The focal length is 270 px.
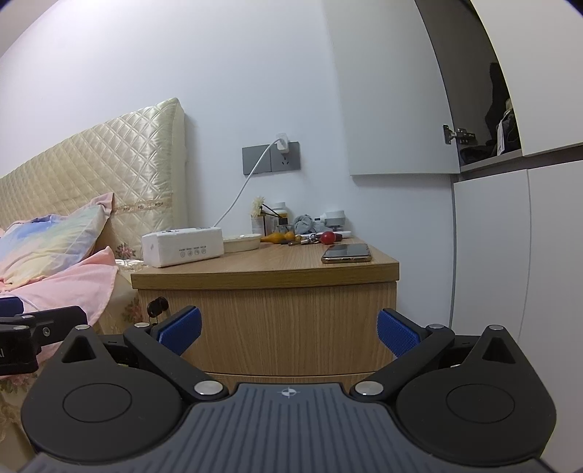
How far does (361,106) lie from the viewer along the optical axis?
70.2 centimetres

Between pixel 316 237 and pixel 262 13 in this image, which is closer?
pixel 316 237

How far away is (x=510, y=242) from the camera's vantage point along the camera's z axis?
17.52 inches

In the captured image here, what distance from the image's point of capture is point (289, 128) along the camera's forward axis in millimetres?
753

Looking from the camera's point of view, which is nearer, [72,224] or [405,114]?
[72,224]

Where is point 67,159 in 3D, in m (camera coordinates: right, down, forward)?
(-0.806, -0.308, 0.706)

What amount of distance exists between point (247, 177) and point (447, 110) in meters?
0.654

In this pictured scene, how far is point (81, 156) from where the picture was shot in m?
0.697

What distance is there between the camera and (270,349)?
0.370m

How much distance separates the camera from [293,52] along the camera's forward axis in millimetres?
717

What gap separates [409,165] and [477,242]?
0.957 feet

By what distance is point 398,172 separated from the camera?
71.5 centimetres

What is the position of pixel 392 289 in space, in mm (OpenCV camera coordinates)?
(137, 59, 342)

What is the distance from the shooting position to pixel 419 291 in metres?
0.767

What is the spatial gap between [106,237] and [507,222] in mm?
1054

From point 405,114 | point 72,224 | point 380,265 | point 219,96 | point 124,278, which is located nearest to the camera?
point 380,265

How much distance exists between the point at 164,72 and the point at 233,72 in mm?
274

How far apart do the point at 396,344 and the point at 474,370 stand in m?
0.053

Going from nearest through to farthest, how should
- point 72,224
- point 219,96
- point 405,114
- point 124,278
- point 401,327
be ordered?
point 401,327, point 124,278, point 72,224, point 405,114, point 219,96

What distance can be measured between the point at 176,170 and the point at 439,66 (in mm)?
893

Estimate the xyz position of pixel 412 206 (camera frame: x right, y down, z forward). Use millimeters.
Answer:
(360, -113, 740)

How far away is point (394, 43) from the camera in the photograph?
0.650m

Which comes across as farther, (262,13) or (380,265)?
(262,13)
